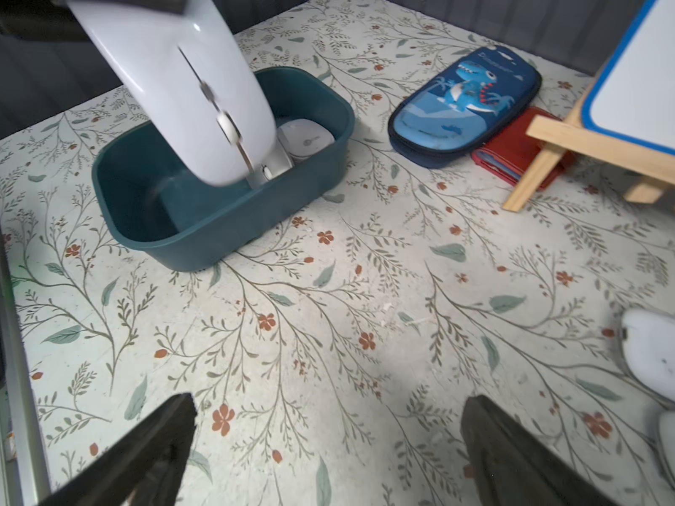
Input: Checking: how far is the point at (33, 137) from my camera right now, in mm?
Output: 411
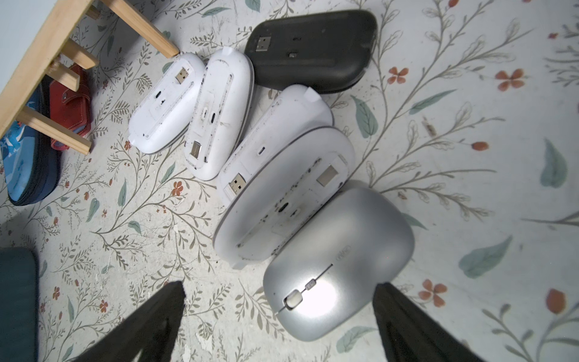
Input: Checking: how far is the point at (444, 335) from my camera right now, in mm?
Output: 63
